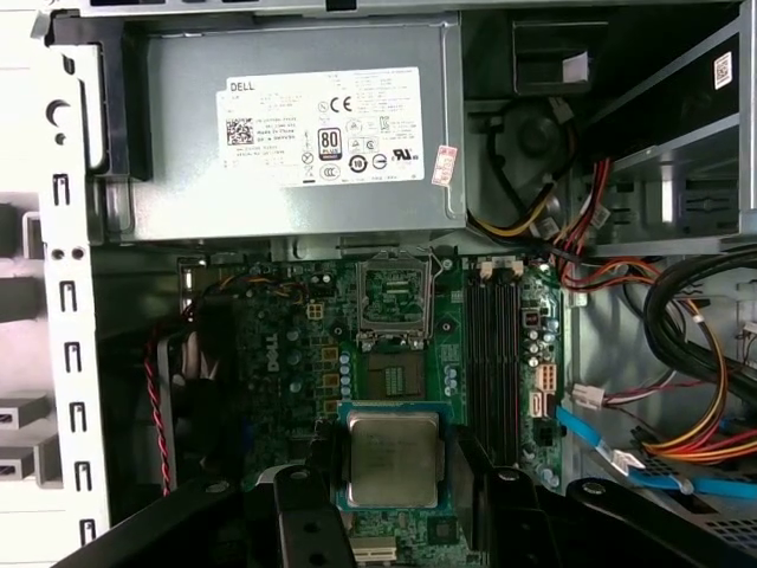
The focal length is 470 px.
### For a two-finger grasp, how wide is the grey power supply? Answer in inches. Tell me briefly.
3.1 inches wide.

### Can you tell me whether the green motherboard or the cpu is closer to the camera? Answer in a sentence.
That's the cpu.

### how big is the grey power supply lengthwise
Answer in inches. Tell me briefly.
4.7 inches, roughly.

### If you measured from the camera, would the metal-framed square socket or the grey power supply be closer? Answer in a sentence.
The grey power supply is in front.

